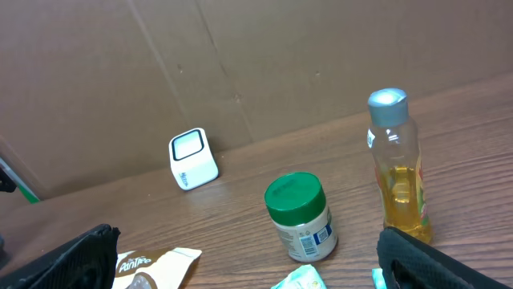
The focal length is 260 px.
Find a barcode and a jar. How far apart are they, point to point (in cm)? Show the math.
Barcode: pixel (309, 245), depth ≈ 27.9 cm
Jar: pixel (294, 197), depth ≈ 27.6 cm
Gap in the image plane ≈ 5.5 cm
Depth gap = 27.9 − 27.6 = 0.3 cm
Straight-line distance = √(gap in the image plane² + depth gap²) = √(5.5² + 0.3²) = 5.5 cm
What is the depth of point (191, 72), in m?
0.60
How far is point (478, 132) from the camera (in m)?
0.39
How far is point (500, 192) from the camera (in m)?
0.29
